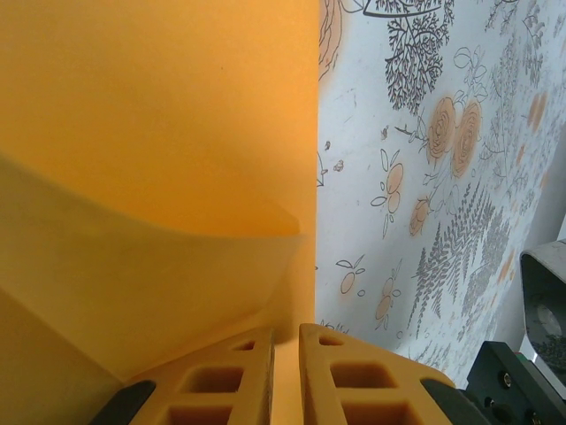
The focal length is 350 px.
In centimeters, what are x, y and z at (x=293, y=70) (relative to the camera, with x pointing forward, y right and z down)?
(7.6, 0.3, -3.1)

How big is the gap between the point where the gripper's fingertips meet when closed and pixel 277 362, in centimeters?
1.0

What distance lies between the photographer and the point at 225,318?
0.081 meters

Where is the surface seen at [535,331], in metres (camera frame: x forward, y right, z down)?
(0.115, 0.085, 0.040)

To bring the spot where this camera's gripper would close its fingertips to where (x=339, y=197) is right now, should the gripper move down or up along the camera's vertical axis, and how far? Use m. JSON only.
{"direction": "up", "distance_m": 0.040}

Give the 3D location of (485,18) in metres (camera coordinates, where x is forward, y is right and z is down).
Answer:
(0.156, 0.093, -0.088)

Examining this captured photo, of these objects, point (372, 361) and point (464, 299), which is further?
point (464, 299)

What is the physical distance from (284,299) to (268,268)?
1.3 cm

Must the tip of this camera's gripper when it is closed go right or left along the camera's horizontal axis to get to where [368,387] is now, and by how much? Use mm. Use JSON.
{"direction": "right", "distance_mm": 17}

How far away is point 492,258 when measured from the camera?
34.6 cm

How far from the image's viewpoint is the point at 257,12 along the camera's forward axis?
0.215 feet

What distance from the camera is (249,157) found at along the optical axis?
0.075 meters

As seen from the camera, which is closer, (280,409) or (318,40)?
(318,40)

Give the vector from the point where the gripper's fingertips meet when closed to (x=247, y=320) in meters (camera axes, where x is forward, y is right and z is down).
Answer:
(-0.007, -0.010, -0.008)

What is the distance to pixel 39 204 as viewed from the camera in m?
0.048

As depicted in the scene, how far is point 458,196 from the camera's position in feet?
0.650

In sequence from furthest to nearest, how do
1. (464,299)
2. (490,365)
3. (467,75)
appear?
(464,299), (467,75), (490,365)

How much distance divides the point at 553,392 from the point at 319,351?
10.6 centimetres

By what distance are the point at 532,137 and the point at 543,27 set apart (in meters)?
0.123

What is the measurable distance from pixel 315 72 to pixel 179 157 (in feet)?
0.129

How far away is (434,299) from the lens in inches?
8.63

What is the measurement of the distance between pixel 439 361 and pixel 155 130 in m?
0.307

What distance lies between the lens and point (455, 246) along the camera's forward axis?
8.73 inches

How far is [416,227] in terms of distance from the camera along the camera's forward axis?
0.159m

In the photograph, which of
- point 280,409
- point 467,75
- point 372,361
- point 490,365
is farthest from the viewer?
point 467,75

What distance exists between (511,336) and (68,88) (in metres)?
0.789

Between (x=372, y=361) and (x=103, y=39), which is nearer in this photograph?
(x=103, y=39)
